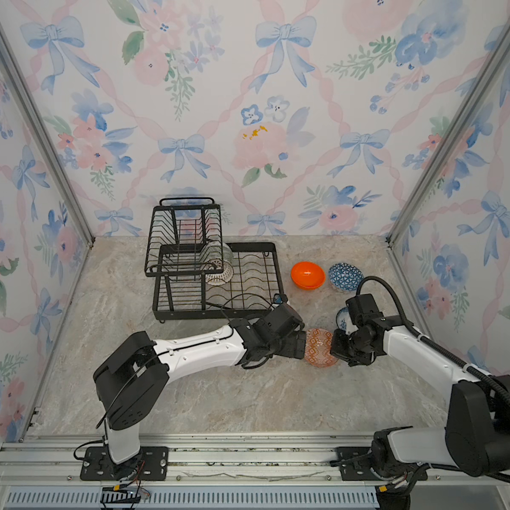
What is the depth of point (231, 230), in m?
1.225
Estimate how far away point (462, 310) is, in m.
0.906
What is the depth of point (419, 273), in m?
1.100
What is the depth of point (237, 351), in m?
0.575
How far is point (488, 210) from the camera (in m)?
0.817
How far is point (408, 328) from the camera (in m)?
0.601
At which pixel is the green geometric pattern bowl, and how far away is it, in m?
(225, 252), 1.102 m
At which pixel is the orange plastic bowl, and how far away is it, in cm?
(307, 276), 106.8 cm
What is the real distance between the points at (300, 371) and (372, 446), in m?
0.255
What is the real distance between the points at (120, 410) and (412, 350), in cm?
49.5
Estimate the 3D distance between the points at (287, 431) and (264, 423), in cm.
6.0
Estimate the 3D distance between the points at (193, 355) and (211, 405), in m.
0.388
